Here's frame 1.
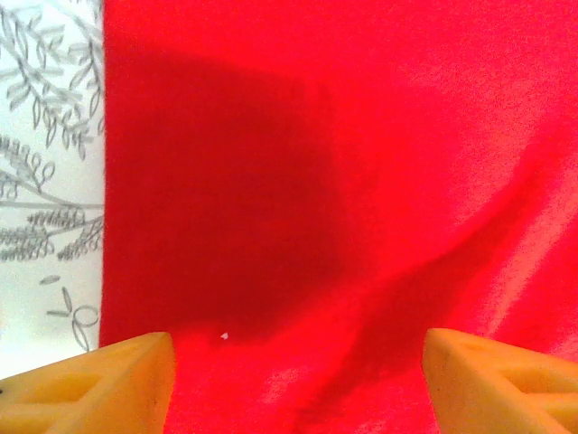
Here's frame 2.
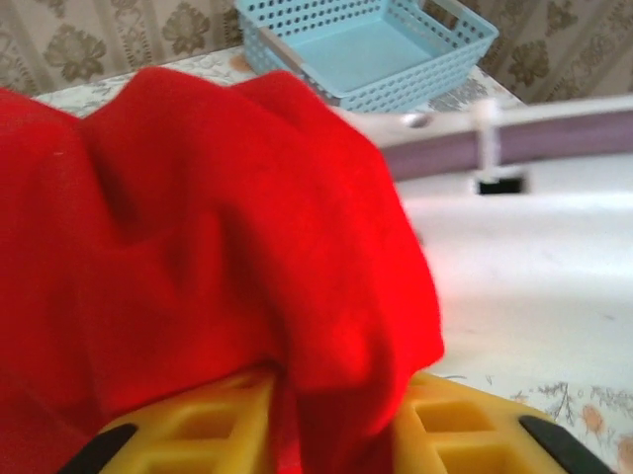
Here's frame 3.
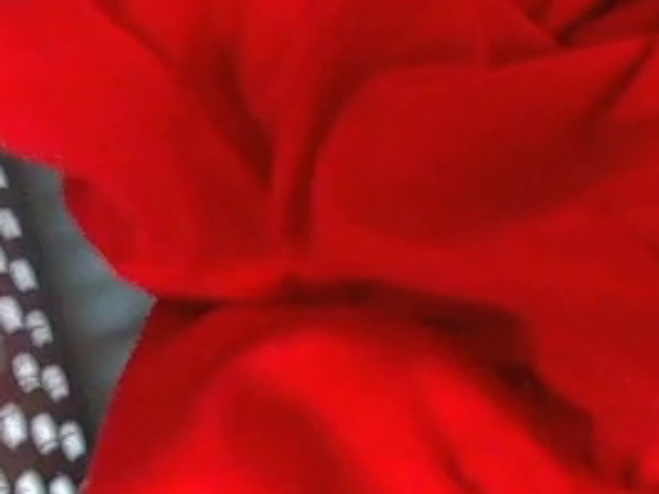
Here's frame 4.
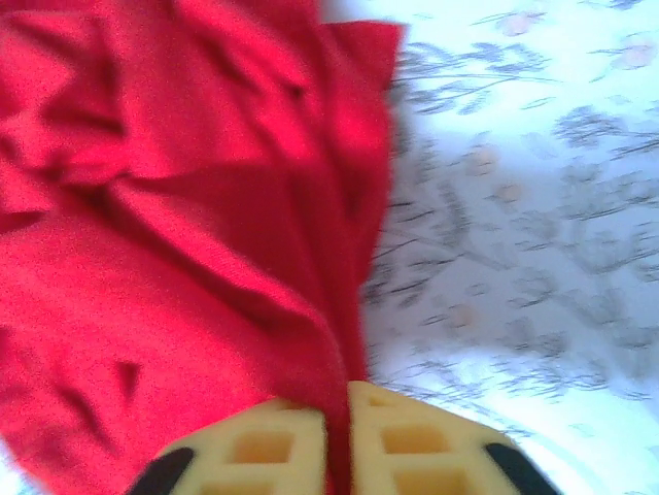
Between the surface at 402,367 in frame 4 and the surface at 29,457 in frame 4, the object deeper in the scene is the surface at 29,457 in frame 4.
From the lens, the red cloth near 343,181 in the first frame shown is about 11.8 centimeters away.
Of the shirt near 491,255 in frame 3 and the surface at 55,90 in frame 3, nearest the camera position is the shirt near 491,255 in frame 3.
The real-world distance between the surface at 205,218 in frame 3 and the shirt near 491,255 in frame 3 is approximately 6.0 centimeters.
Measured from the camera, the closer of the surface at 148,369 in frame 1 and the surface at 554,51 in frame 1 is the surface at 148,369 in frame 1.
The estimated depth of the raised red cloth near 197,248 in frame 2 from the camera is 7.3 centimeters.
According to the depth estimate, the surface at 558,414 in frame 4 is 14.8 centimeters from the camera.
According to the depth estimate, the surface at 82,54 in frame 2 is 46.3 centimeters from the camera.
